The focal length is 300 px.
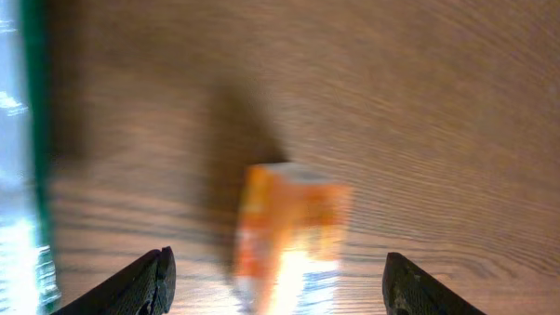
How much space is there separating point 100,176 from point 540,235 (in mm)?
369

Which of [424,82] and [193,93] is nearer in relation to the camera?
[193,93]

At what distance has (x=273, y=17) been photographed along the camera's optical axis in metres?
0.144

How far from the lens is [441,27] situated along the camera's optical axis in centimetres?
19.3

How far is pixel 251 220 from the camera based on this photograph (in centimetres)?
13.6

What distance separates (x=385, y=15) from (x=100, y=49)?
0.148 meters

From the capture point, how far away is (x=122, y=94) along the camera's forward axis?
121mm

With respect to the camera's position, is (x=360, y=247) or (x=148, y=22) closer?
(x=148, y=22)

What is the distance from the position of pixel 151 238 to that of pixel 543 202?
33.7 centimetres

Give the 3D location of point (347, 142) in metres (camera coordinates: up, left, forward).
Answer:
(0.008, -0.038, 0.174)

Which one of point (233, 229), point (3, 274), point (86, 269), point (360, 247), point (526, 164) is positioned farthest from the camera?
point (526, 164)

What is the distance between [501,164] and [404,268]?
217 millimetres

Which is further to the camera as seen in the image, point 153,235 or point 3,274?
point 153,235

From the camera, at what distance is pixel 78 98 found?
0.375 feet

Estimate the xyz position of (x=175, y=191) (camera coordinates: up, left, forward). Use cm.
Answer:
(-1.6, 4.8, 13.6)

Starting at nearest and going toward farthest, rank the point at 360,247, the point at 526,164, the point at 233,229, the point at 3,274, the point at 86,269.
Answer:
the point at 3,274, the point at 86,269, the point at 233,229, the point at 360,247, the point at 526,164

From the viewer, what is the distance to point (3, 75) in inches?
3.66

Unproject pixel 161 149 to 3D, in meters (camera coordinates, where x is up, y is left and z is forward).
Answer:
(0.004, 0.052, 0.130)

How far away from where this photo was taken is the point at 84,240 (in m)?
0.122

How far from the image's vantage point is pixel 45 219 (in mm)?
111

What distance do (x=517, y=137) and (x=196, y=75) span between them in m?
0.259

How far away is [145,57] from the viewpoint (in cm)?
12.2

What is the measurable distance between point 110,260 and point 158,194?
0.114 feet
